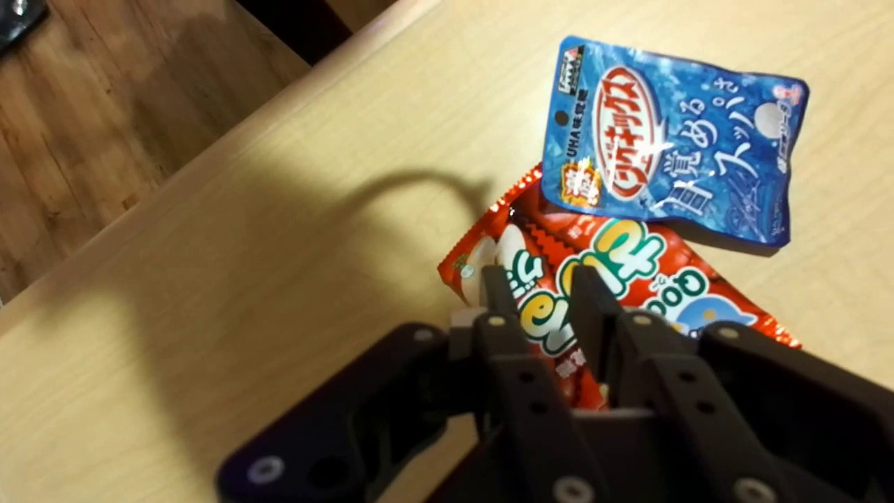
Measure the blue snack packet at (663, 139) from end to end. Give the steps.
Actual size ≈ 11.1 cm
Edge pixels: (549, 119), (789, 161)
Apparent size = √((789 - 549)² + (161 - 119)²) = 244 px
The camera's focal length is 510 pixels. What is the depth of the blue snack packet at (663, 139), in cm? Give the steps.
Depth = focal length · actual size / apparent size = 510 · 11.1 / 244 = 23.2 cm
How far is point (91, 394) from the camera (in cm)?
32.5
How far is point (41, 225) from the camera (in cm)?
121.9
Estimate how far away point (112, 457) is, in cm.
31.8
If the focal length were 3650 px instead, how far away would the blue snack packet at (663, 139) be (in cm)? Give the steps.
Depth = focal length · actual size / apparent size = 3650 · 11.1 / 244 = 166.0 cm
